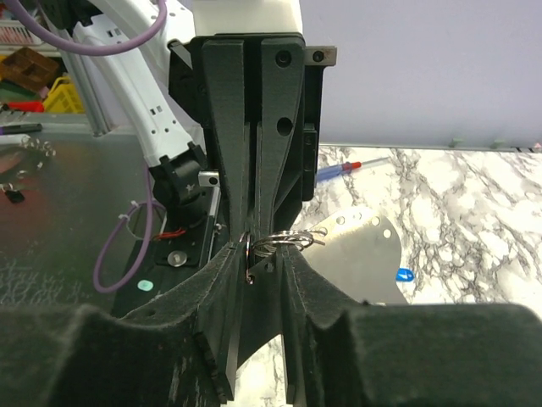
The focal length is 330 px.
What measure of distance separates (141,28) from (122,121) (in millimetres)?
506

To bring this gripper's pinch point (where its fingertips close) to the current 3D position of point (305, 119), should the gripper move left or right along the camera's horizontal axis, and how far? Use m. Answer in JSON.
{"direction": "right", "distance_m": 0.025}

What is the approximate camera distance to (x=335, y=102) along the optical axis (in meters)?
0.736

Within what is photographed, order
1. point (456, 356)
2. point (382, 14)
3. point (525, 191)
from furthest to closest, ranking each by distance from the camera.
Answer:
point (525, 191) → point (382, 14) → point (456, 356)

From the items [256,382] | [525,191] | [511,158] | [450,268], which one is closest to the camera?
[256,382]

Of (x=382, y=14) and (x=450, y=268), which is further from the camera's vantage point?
(x=382, y=14)

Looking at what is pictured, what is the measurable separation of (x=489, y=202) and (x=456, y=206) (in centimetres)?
7.1

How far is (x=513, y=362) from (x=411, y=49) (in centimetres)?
74.6

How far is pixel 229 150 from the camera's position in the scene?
6.58 inches

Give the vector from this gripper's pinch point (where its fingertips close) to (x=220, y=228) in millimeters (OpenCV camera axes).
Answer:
(-88, 20, 441)

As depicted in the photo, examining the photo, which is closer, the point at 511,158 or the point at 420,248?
the point at 420,248

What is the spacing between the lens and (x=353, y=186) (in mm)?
658

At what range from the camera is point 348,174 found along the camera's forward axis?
68.2cm

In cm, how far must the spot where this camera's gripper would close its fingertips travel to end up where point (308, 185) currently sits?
7.7

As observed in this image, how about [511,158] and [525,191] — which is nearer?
[525,191]

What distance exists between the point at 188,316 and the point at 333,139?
0.775 metres

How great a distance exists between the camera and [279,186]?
18.5 centimetres

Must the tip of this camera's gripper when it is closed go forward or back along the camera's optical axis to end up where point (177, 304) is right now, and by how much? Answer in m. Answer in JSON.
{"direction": "back", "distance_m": 0.071}

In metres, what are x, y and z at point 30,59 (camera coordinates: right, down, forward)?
(-1.442, -0.864, 1.942)

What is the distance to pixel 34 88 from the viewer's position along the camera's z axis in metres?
1.924

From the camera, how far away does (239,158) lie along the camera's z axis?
16.6 centimetres

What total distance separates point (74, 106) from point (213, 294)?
8.168 feet

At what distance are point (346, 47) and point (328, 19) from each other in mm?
67

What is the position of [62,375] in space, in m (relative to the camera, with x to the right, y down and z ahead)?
(-0.021, 0.017, 0.033)

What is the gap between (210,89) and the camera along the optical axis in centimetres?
16.7

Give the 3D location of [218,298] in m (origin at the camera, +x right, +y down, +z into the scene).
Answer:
(-0.016, 0.026, 0.094)

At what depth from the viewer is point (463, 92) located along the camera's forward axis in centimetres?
71.6
